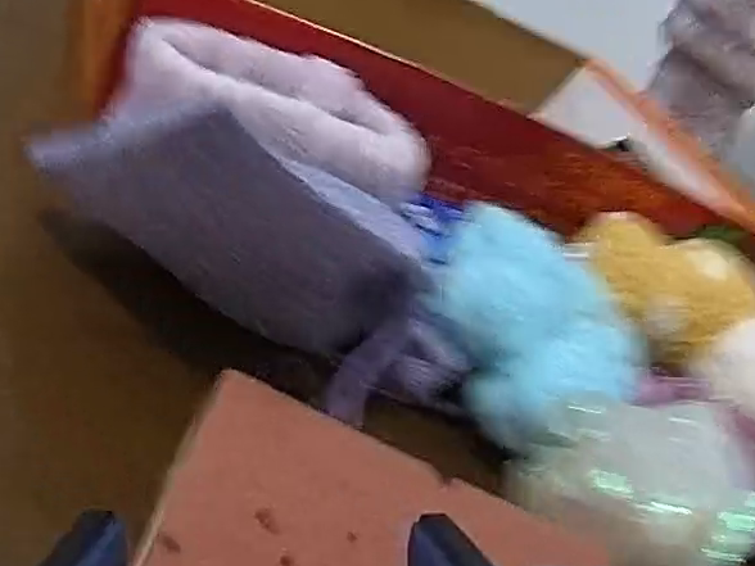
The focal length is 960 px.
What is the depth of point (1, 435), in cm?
20.5
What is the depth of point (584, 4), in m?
1.352
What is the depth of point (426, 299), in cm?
27.2
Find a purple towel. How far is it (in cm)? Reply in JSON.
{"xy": [280, 245], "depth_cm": 24.5}
